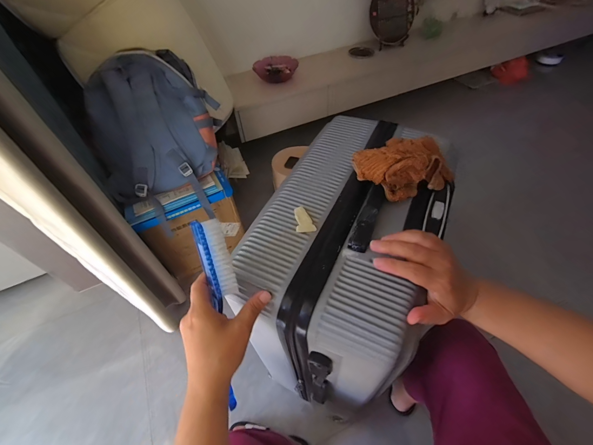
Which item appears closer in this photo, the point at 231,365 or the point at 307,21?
the point at 231,365

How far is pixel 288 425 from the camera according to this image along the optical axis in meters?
0.887

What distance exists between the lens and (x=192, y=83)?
0.905 m

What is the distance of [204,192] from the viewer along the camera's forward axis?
0.899 metres

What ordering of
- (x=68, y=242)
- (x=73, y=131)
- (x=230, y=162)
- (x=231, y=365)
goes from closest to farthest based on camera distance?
1. (x=231, y=365)
2. (x=68, y=242)
3. (x=73, y=131)
4. (x=230, y=162)

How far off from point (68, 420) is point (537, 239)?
2.168m

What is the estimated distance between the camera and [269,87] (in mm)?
1444

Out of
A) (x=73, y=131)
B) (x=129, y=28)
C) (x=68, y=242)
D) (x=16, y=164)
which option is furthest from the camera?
(x=129, y=28)

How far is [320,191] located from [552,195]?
5.041 feet

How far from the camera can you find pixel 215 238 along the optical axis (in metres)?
0.307

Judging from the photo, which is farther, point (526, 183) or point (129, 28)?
point (526, 183)

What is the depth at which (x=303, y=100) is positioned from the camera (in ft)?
4.818

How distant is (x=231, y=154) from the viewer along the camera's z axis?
51.70 inches

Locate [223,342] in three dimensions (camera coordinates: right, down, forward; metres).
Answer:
(-0.075, 0.124, 0.290)

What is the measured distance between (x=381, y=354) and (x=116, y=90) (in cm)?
96.4

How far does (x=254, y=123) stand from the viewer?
139.5cm

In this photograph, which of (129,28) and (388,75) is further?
(388,75)

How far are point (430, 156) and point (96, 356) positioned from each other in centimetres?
143.8

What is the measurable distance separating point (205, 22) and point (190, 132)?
83.5cm

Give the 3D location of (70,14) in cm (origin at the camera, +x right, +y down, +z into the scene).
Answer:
(-65.4, -60.1, 81.3)

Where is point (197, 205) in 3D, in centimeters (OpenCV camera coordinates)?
(-32.4, -5.5, 91.7)

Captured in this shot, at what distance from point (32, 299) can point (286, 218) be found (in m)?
1.381

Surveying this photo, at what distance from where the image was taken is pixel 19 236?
3.014 feet
